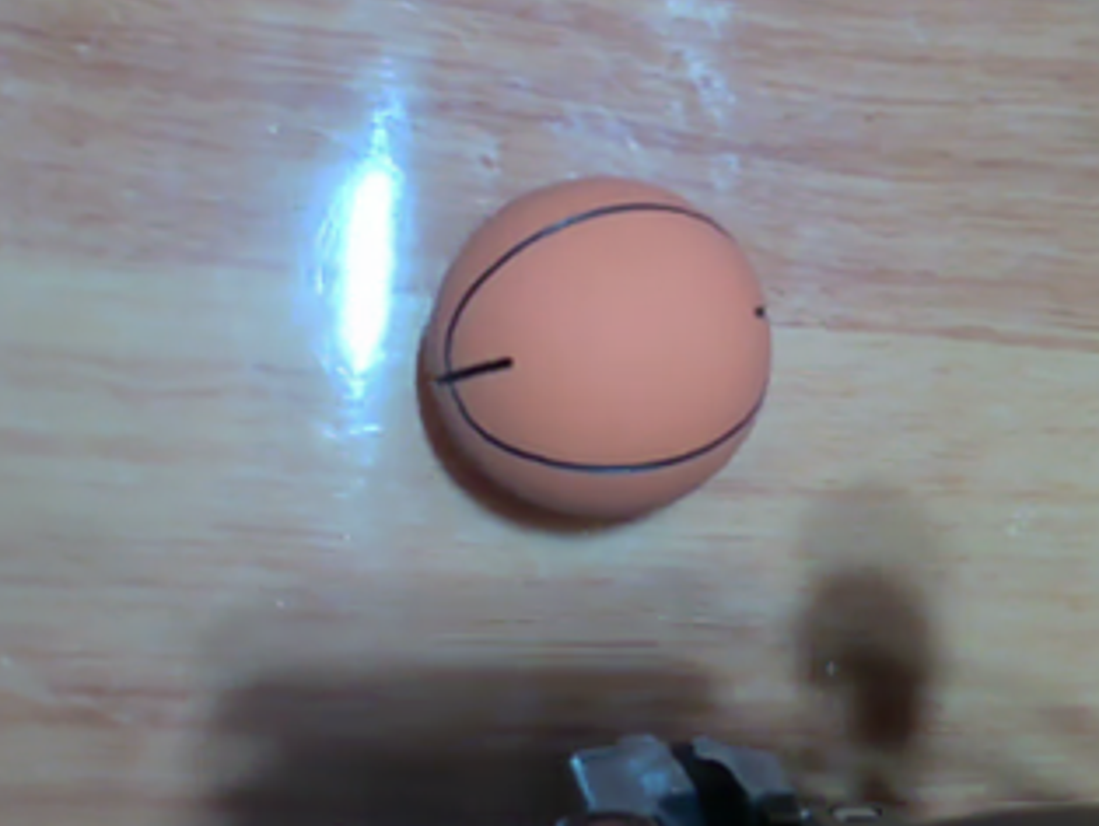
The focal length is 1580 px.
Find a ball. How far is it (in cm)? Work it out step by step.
Position in the image: (593, 365)
Opposite edges: (459, 254), (741, 443)
Size in pixels = √((741 - 459)² + (443 - 254)²) = 339 px
Actual size ≈ 5.7 cm
Depth = focal length · actual size / size in pixels = 1580 · 5.7 / 339 = 26.6 cm
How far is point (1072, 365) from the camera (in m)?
0.32
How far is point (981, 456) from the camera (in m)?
0.32
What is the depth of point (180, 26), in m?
0.31
